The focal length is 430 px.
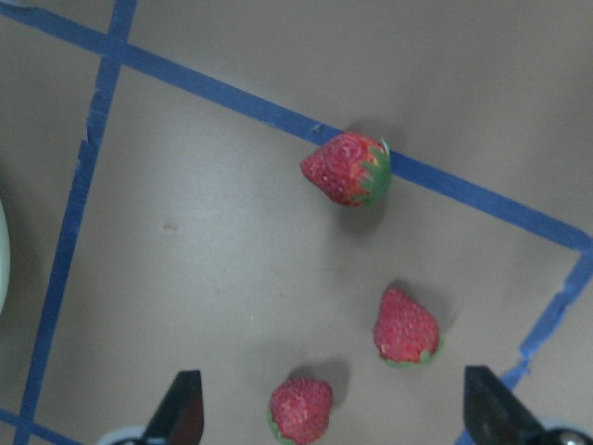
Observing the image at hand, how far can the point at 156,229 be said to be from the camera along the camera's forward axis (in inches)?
8.59

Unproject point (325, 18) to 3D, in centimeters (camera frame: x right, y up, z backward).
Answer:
(1.2, 8.7, -18.1)

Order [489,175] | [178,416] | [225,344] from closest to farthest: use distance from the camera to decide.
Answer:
[178,416], [489,175], [225,344]

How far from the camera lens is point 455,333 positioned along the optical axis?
21.3cm

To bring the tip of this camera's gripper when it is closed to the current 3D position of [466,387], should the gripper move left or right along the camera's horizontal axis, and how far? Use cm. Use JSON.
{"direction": "right", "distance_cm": 4.4}

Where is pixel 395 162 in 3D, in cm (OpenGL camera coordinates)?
(4.4, 2.8, -19.4)

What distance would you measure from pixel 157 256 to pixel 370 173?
119 mm

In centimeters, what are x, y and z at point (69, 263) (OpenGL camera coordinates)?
(-12.2, -2.1, -22.9)

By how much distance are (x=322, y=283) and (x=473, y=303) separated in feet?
0.241

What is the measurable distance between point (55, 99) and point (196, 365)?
0.506 feet

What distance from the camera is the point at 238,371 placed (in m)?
0.236

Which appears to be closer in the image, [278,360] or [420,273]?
[420,273]

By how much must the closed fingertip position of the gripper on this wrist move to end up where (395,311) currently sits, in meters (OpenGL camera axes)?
(0.032, 0.018, -0.035)

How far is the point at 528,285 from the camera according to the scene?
7.95 inches

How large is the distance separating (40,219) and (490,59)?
0.750ft

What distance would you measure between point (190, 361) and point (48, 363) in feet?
0.286

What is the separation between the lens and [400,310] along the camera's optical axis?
19.5 centimetres

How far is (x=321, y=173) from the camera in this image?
18.1 cm

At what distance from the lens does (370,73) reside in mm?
185

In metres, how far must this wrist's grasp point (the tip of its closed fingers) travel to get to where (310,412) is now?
0.057

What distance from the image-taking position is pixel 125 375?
246 millimetres

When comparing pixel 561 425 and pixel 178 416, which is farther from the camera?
pixel 561 425

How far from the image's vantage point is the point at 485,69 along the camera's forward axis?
179 millimetres

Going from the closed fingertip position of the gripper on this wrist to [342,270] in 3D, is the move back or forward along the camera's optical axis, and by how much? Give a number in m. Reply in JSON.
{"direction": "forward", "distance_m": 0.051}

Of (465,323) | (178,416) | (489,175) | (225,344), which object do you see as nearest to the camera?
(178,416)

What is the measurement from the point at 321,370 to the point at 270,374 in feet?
0.092

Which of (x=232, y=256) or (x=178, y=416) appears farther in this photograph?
(x=232, y=256)
